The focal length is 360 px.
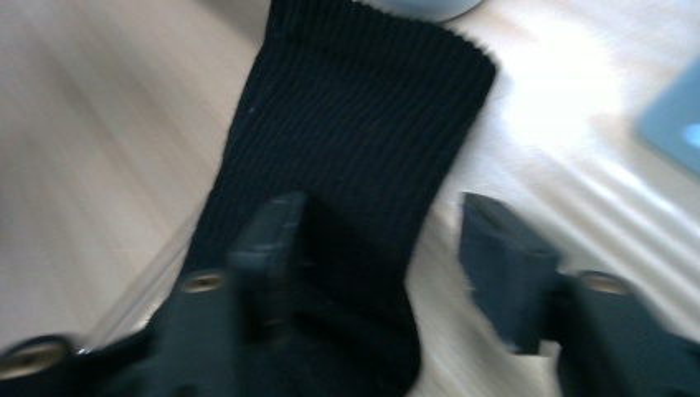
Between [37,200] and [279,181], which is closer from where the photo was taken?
[279,181]

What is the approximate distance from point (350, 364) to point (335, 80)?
81 millimetres

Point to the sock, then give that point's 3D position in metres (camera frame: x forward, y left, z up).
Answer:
(347, 149), at (0.100, 0.001, 0.013)

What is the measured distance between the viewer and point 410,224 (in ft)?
0.312

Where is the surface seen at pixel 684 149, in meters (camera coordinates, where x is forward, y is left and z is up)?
(0.098, -0.092, 0.013)

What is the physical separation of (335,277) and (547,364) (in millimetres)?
71

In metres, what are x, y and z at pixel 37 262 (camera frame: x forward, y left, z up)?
(0.169, 0.149, -0.031)

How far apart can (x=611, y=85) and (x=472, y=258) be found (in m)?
0.084

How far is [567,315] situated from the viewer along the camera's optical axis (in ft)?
0.200

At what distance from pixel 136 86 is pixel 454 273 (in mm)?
168

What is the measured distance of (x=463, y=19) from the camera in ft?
0.442

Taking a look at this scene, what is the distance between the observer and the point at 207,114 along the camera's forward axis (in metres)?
0.158

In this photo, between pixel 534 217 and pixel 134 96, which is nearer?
pixel 534 217

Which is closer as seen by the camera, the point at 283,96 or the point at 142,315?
the point at 283,96

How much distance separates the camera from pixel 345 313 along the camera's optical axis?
9.7cm

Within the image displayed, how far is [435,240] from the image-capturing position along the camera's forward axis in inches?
4.86

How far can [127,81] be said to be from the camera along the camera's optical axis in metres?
0.174

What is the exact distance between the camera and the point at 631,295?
61 mm
